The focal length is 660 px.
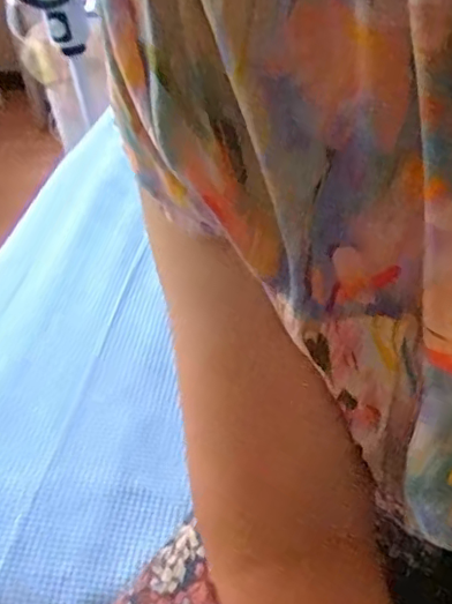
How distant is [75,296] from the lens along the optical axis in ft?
2.498

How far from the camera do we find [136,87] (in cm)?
23.8

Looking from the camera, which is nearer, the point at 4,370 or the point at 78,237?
the point at 4,370

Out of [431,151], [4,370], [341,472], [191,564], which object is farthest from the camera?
[4,370]

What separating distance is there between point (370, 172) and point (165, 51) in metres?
0.081

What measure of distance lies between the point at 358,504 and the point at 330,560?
0.095ft

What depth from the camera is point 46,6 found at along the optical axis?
4.770 feet

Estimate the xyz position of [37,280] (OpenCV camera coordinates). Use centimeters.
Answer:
(-22.0, -2.5, 78.7)

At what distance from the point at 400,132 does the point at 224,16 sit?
0.224 feet

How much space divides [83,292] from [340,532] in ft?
1.711

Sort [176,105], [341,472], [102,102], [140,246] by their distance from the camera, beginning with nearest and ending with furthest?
[176,105] < [341,472] < [140,246] < [102,102]

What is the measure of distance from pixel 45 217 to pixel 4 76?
5.802 feet

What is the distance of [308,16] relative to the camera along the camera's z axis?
0.692 feet

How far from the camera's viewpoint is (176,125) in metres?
0.232

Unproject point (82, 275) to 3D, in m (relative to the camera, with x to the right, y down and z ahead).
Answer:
(-0.167, -0.031, 0.783)

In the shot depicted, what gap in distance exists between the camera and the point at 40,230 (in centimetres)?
85.5

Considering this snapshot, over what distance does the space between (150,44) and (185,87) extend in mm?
19

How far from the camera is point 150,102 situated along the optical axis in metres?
0.234

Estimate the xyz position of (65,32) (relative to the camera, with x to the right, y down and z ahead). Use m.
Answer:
(-0.354, -0.594, 1.507)

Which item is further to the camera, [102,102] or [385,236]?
[102,102]

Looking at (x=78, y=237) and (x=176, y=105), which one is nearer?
(x=176, y=105)

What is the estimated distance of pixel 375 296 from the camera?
252 mm

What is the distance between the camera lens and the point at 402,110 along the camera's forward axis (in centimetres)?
21.2
